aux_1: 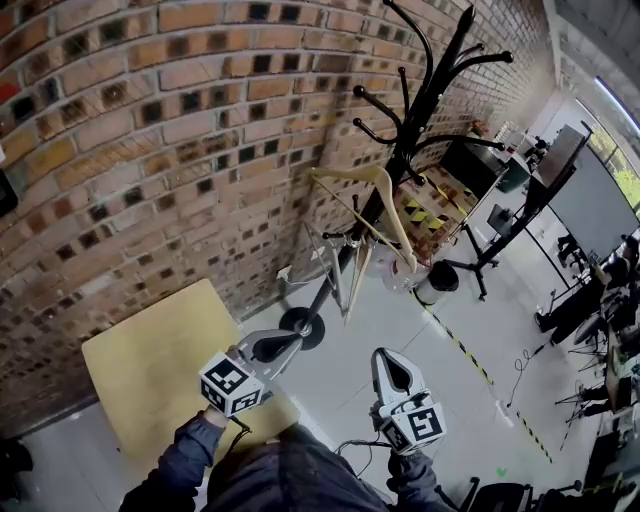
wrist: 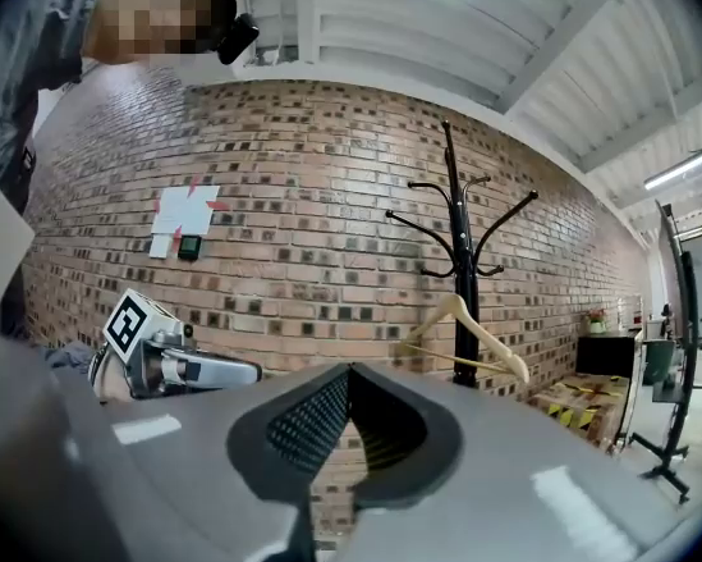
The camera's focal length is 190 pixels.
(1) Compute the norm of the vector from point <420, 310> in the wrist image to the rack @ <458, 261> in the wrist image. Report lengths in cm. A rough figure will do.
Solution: approx. 29 centimetres
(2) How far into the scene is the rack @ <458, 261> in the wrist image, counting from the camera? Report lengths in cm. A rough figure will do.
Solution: approx. 45 centimetres
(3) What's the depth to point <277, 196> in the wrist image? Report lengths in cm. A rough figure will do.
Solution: approx. 67 centimetres
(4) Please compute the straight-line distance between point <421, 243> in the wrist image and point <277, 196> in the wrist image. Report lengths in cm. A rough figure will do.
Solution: approx. 58 centimetres
